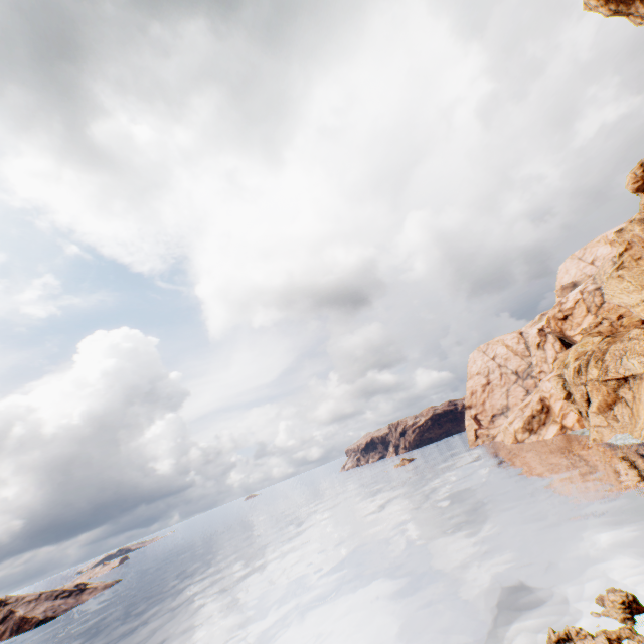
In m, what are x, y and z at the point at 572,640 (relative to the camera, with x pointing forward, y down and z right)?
(16.72, 16.54, 12.98)

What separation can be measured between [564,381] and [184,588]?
83.3 m

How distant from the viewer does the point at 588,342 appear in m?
59.5

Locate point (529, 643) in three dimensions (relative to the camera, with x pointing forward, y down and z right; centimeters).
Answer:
(1831, 1828, 1182)

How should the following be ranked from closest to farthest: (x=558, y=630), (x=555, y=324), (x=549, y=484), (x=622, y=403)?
(x=558, y=630), (x=549, y=484), (x=622, y=403), (x=555, y=324)

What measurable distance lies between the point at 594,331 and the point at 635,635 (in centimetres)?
6117

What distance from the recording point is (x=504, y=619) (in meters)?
20.9

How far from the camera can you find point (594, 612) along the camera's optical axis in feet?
61.2

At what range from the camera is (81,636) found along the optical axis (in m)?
57.5

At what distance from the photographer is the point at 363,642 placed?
24.3 meters

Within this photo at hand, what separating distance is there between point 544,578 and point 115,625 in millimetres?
70129

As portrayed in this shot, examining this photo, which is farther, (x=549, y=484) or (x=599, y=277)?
(x=599, y=277)

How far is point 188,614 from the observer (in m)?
46.5

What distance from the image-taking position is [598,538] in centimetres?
2566

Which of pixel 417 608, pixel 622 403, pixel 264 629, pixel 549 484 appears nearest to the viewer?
pixel 417 608

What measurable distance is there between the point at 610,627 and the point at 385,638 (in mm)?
14351

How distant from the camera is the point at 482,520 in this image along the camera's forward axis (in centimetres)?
3822

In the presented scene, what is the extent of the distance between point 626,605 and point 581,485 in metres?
23.8

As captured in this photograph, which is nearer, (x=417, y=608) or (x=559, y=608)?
(x=559, y=608)

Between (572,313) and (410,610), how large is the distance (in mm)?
73061

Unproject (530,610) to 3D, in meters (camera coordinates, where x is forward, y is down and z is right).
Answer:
(20.81, 18.63, 13.50)

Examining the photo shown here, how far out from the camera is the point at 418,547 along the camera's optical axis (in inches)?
1486
